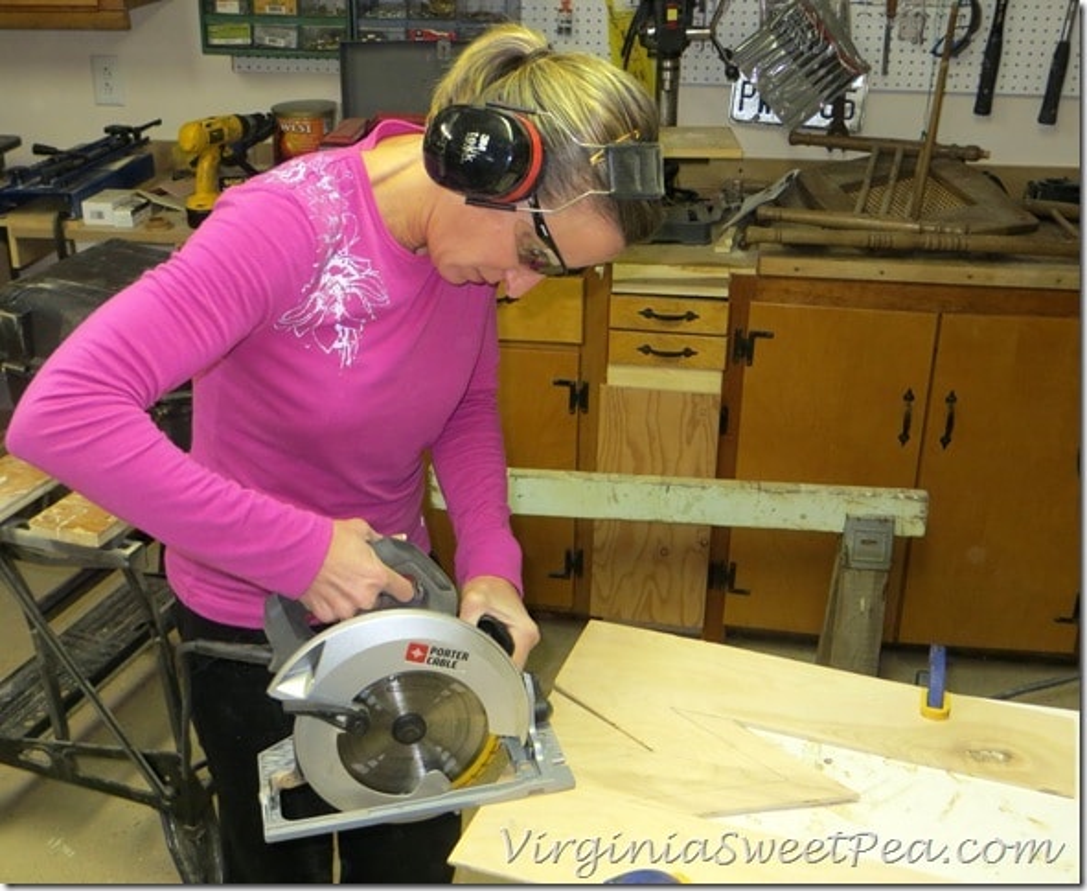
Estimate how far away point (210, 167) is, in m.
2.693
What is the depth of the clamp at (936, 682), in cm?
127.4
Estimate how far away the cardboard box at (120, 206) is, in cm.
263.5
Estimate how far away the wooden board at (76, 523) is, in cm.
174.1
